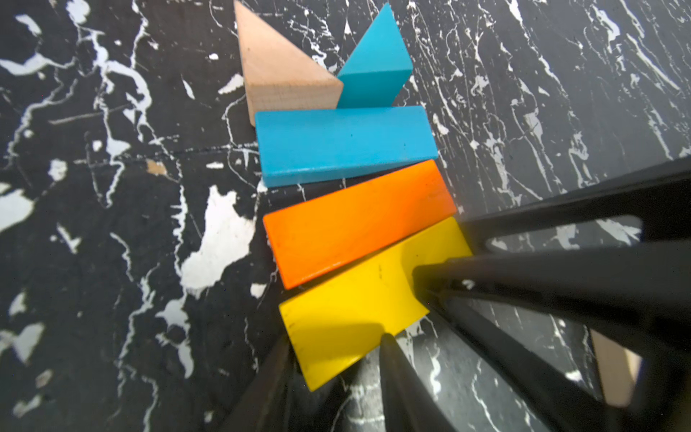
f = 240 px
what is distance of pixel (x=194, y=162) to the camera
A: 7 cm B: 11 cm
B
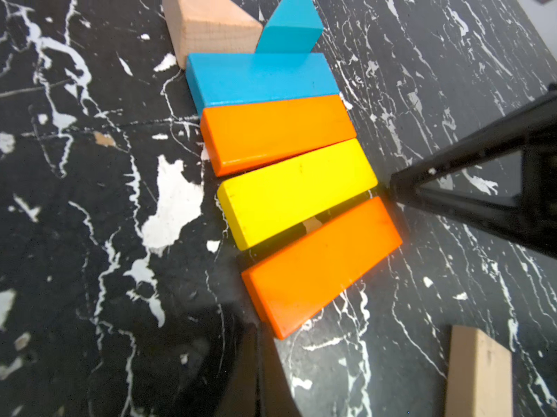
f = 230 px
what is distance of pixel (x=177, y=70) to the camera
A: 7 cm B: 12 cm
B
